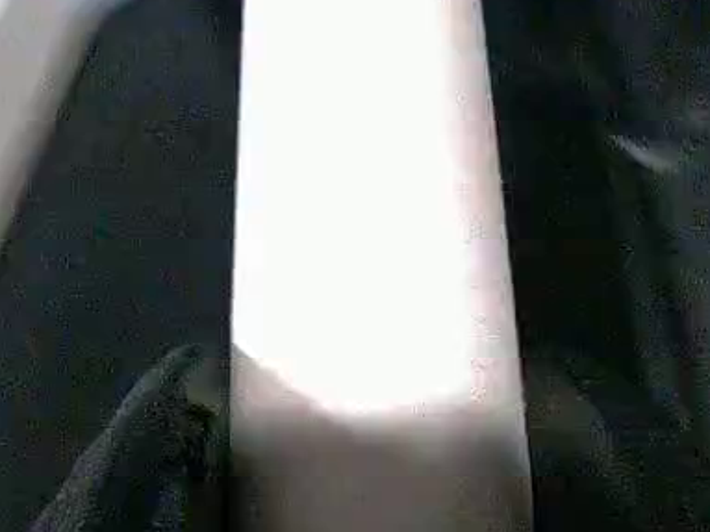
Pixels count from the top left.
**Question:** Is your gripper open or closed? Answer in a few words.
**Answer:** Unclear; the view is too dark.

**Question:** What distance separates the spot at x=360, y=134 from the camera? Give it in inches. A rough figure will do. Just the number.
**Answer:** 4

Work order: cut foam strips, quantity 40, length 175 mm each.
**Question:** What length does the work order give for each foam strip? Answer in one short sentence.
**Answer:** The work order gives a length of 175 mm for each strip.

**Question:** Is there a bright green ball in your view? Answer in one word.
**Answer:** No

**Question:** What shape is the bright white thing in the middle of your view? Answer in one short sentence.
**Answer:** It is a long, straight-sided strip, roughly rectangular.

